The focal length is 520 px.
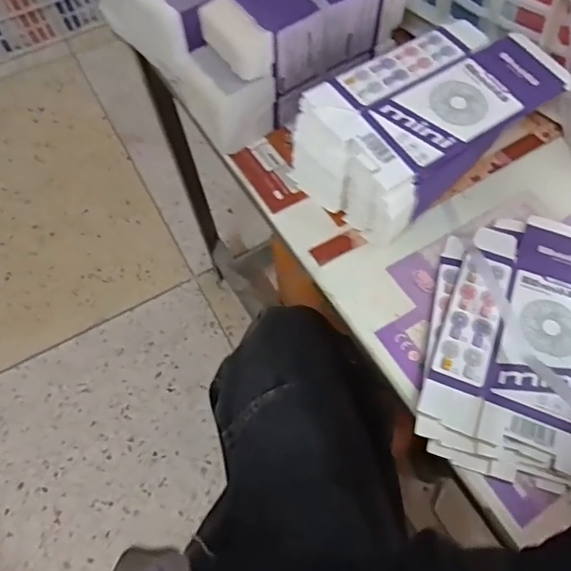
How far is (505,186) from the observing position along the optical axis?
498 millimetres

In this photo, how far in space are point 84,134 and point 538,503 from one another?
1562 millimetres

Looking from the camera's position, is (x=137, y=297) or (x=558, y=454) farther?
(x=137, y=297)

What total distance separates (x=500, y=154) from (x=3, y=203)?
1320 mm

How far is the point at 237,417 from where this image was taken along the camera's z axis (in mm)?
507

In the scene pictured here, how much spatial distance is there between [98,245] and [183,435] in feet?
1.830

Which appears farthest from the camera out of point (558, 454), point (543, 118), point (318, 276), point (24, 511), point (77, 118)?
point (77, 118)

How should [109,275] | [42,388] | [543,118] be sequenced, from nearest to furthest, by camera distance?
[543,118], [42,388], [109,275]

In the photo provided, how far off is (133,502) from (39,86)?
1.302 meters

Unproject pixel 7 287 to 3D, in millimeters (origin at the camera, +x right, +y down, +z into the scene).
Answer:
(-683, 3, 1321)

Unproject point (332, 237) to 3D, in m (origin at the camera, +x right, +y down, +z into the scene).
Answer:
(0.044, -0.045, 0.484)

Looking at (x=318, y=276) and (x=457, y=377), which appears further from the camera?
(x=318, y=276)

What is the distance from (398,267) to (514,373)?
5.17 inches

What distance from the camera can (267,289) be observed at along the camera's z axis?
3.994 ft

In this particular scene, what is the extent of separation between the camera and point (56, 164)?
59.92 inches

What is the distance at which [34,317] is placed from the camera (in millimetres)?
1253

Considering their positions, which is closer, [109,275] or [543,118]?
[543,118]

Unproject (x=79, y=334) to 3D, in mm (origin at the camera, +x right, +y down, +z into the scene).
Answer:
(-477, 111, 1239)

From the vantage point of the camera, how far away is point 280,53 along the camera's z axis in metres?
0.471

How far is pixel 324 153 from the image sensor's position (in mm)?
445

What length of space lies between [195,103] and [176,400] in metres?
0.767

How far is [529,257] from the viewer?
1.493ft

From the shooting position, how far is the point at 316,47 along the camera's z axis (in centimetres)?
49.8
